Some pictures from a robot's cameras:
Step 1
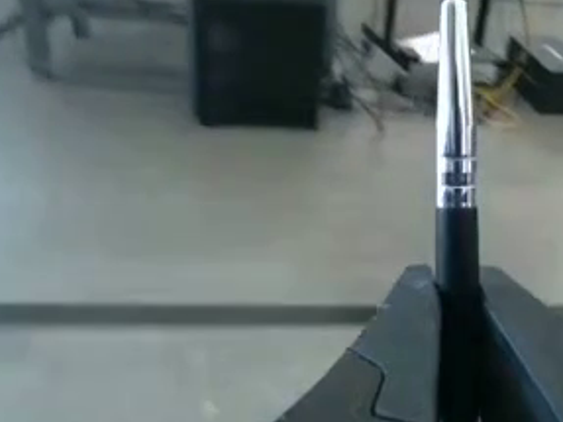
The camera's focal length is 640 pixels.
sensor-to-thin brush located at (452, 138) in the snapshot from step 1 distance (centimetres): 10
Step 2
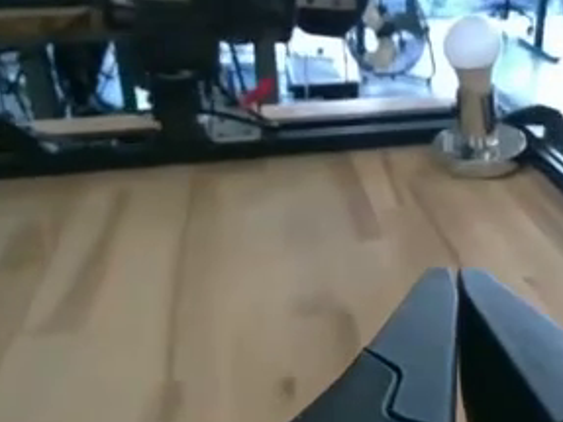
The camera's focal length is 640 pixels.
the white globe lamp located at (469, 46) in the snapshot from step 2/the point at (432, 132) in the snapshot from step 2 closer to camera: white globe lamp located at (469, 46) in the snapshot from step 2
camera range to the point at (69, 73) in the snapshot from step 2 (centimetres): 181
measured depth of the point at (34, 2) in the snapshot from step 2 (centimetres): 175
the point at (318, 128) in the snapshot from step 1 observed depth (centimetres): 252
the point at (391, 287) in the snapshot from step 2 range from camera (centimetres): 46
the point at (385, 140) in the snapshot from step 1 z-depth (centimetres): 245
